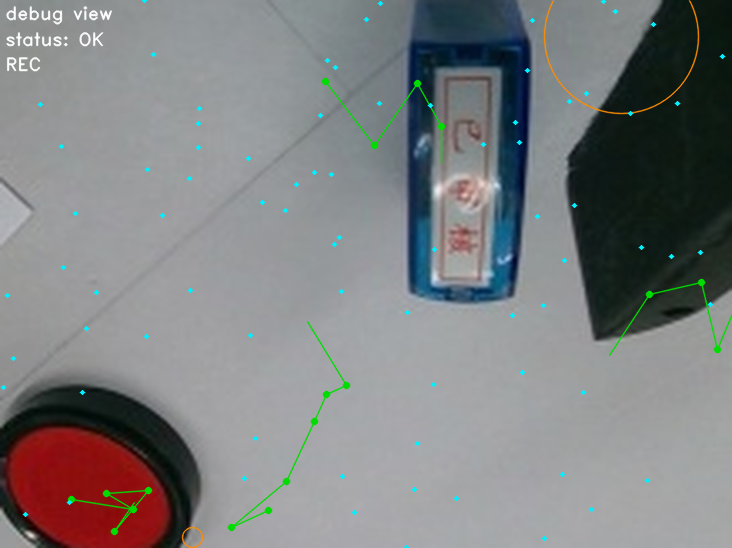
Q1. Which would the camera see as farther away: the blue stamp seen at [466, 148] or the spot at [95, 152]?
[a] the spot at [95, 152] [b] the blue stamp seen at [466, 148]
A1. a

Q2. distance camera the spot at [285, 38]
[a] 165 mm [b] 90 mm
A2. a

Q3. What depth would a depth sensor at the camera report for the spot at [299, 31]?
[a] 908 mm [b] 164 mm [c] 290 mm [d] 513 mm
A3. b

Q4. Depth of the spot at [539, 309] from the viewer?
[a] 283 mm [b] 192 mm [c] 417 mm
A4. b

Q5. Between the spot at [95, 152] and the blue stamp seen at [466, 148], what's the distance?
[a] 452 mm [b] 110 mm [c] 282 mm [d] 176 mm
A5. b

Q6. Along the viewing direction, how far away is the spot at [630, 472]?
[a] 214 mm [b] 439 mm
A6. a

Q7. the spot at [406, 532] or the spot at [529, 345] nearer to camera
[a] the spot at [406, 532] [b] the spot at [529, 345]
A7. b

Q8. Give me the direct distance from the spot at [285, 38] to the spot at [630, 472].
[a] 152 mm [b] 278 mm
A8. a

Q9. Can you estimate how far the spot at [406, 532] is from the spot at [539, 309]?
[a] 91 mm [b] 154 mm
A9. a

